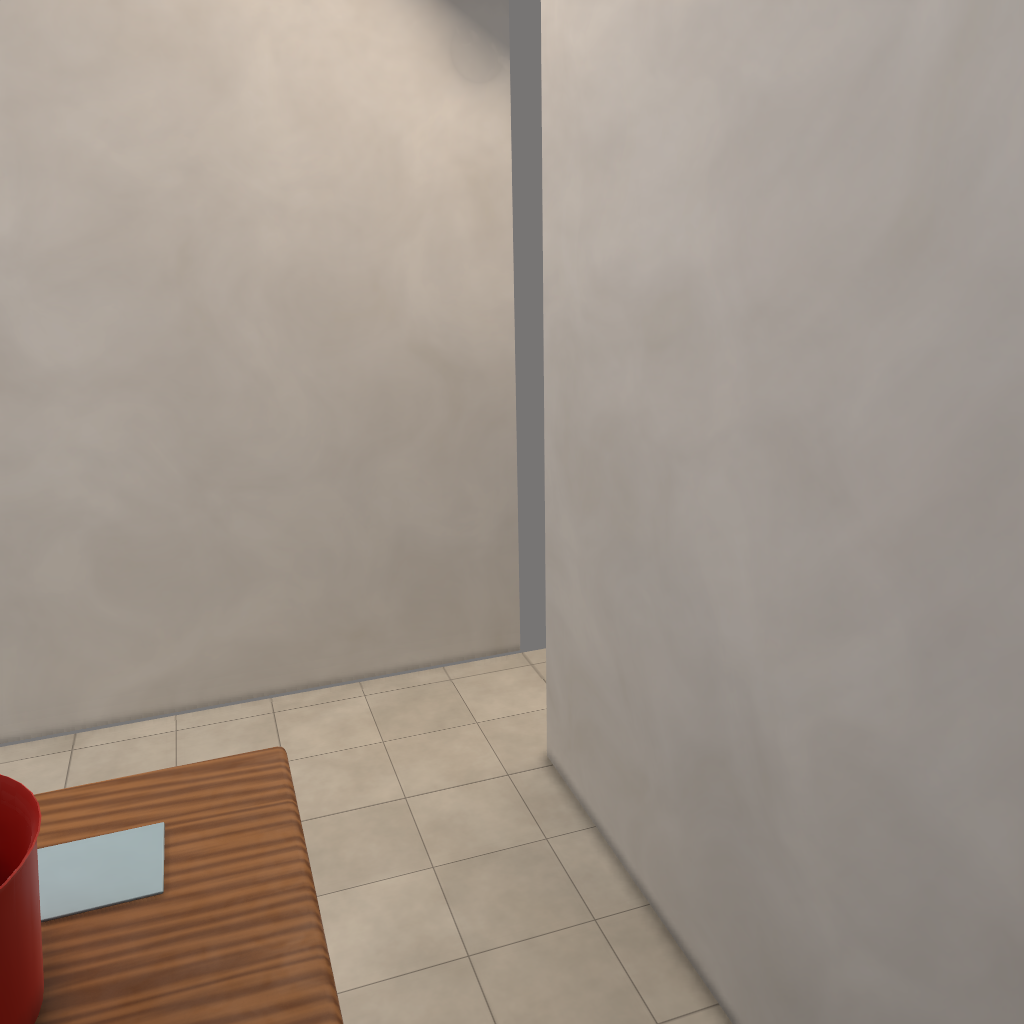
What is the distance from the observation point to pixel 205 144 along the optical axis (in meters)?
2.521

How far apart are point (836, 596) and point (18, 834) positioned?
42.26 inches

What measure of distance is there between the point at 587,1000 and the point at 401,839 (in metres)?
0.675

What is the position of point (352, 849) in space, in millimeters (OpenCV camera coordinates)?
(-407, 860, 2312)

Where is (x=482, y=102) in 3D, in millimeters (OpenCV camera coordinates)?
(-89, -1235, 2735)

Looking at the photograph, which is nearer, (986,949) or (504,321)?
(986,949)

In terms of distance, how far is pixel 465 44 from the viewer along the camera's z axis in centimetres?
267.2

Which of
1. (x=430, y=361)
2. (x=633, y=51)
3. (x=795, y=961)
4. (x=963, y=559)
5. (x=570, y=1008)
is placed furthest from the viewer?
(x=430, y=361)

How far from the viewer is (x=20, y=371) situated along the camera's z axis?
8.304ft

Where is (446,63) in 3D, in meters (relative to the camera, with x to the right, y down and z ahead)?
(-0.193, -1.320, 2.669)

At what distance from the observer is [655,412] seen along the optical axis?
179.0 centimetres

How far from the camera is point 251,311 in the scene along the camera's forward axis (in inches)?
105.85

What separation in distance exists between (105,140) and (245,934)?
2.228 metres

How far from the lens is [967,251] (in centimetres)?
103.4

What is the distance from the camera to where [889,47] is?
110.7 cm

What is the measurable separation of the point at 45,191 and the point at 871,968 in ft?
8.498

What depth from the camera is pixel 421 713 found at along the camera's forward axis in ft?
9.628

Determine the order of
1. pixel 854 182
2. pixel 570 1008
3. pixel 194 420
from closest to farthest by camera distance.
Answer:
1. pixel 854 182
2. pixel 570 1008
3. pixel 194 420

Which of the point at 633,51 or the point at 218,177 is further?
the point at 218,177

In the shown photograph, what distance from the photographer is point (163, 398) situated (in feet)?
8.783

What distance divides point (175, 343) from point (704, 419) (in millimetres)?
1707

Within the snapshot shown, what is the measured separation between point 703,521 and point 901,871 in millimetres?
656

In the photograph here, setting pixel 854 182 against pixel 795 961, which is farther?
pixel 795 961
